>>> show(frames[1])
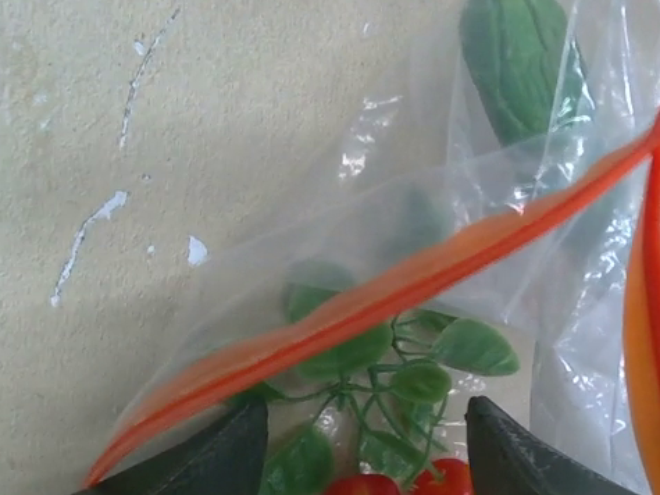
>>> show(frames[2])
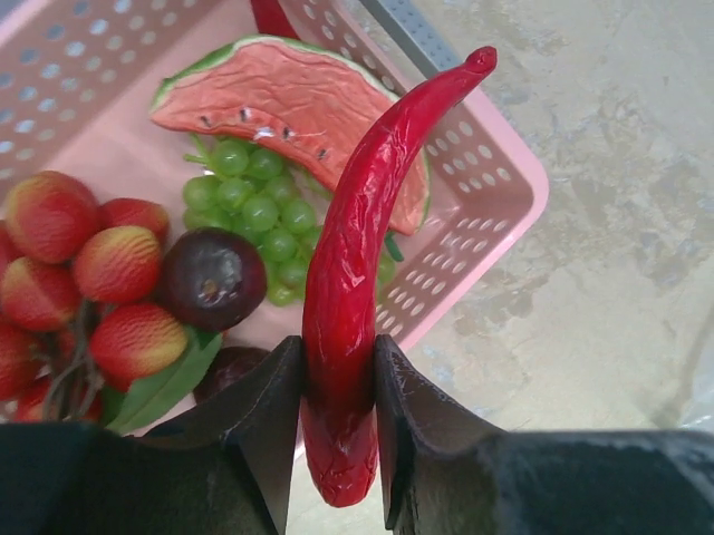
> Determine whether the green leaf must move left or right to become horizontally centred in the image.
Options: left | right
right
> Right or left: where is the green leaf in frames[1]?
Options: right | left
right
